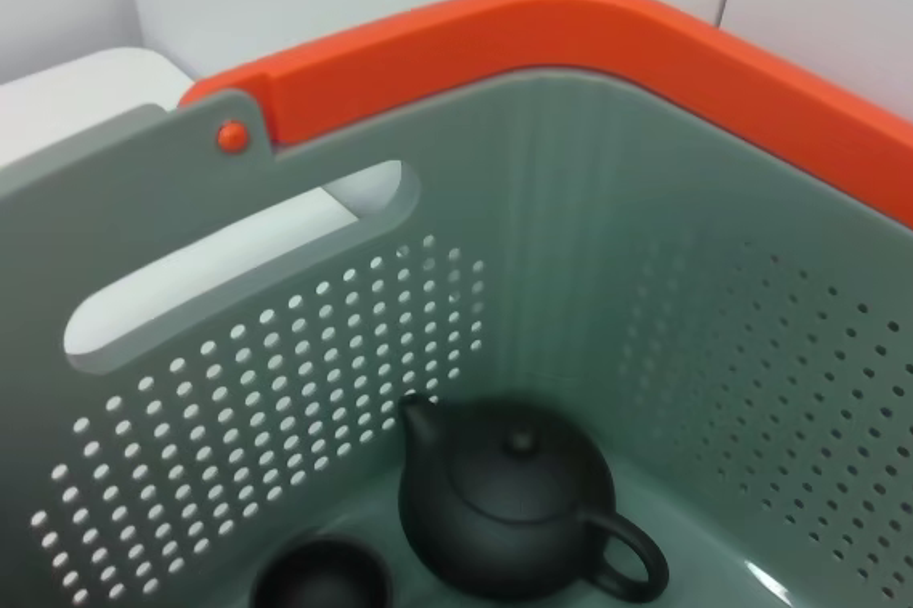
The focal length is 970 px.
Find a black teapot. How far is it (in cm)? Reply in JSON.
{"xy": [507, 504], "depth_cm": 34.1}
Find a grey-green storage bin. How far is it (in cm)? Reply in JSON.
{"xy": [647, 231], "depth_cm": 33.0}
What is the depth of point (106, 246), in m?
0.24
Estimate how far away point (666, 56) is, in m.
0.29
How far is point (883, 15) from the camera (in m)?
0.27
